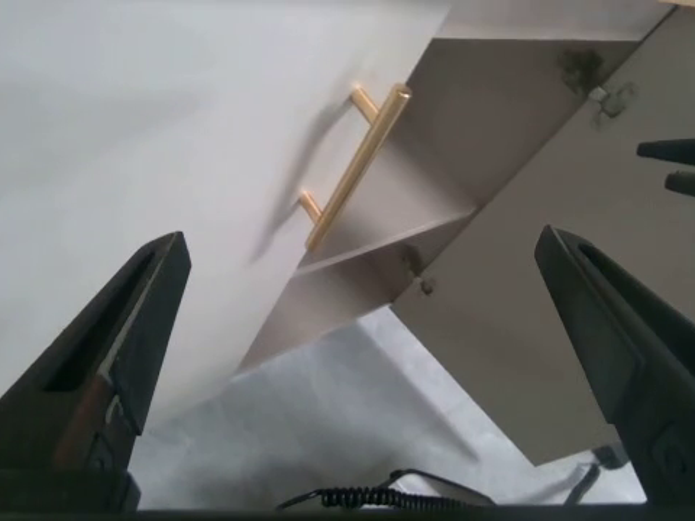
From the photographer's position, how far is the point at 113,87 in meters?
0.19

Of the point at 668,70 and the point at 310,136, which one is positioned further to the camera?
the point at 668,70

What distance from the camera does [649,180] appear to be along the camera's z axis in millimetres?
594

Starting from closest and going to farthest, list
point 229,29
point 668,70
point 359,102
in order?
1. point 229,29
2. point 359,102
3. point 668,70

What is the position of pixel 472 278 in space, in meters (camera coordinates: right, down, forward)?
(0.217, 0.032, 0.832)

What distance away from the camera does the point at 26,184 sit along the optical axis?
8.10 inches

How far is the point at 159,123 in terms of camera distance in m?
0.23

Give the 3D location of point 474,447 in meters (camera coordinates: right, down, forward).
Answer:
(0.269, 0.399, 1.008)

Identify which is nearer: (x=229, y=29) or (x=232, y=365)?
(x=229, y=29)

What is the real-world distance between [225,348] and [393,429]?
49.7 centimetres

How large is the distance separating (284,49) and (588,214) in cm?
56.0

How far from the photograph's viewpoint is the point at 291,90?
265 mm

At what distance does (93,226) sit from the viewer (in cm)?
25.5

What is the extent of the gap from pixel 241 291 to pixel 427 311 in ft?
1.76

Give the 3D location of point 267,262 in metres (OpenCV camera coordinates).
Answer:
(-0.077, 0.002, 0.452)

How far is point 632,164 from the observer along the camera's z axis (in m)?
0.60

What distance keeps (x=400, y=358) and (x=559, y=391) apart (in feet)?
1.16

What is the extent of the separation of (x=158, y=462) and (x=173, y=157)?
0.66m

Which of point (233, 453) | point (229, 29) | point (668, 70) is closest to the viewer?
point (229, 29)

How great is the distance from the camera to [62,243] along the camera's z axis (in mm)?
253

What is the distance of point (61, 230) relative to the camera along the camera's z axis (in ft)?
0.80

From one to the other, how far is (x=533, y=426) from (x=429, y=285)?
12.30 inches

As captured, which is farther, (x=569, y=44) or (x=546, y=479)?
(x=546, y=479)
